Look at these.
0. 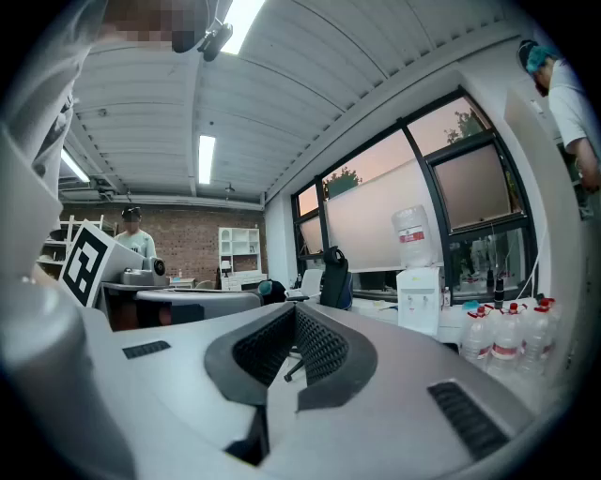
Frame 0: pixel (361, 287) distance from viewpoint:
2.27 metres
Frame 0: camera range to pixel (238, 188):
3.40 metres
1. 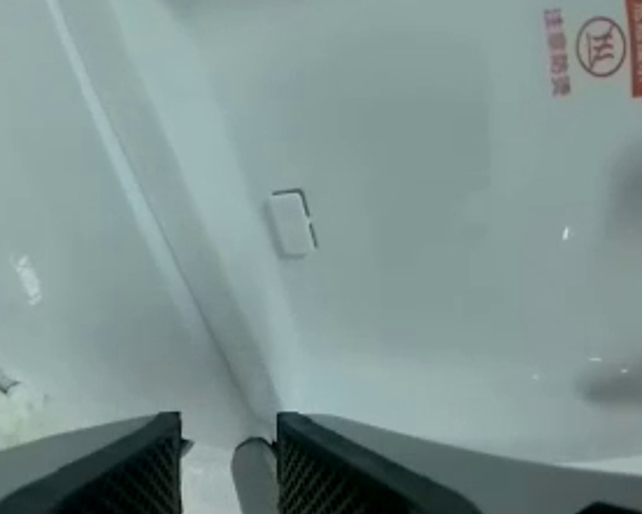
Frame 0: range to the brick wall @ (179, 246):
2.81 metres
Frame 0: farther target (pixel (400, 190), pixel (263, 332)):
Pixel (400, 190)
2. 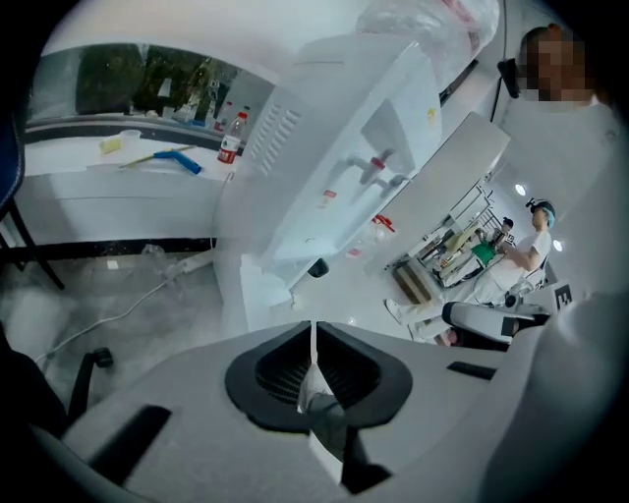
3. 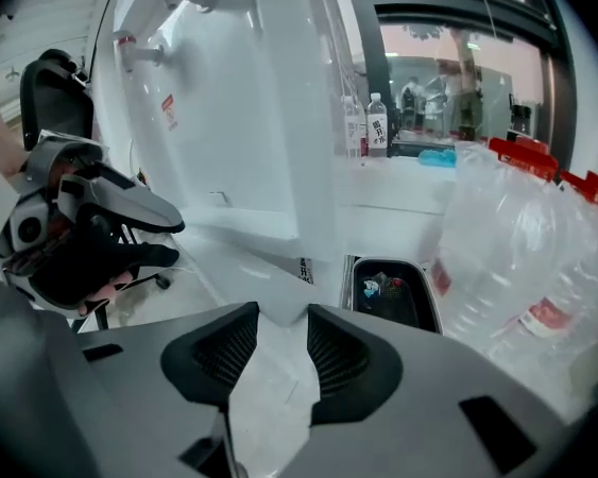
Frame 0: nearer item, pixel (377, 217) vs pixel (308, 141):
Pixel (377, 217)
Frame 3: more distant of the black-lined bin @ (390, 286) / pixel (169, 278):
Pixel (169, 278)
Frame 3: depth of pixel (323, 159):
0.08 metres
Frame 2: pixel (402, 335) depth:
1.11 metres
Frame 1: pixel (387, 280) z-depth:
0.16 metres
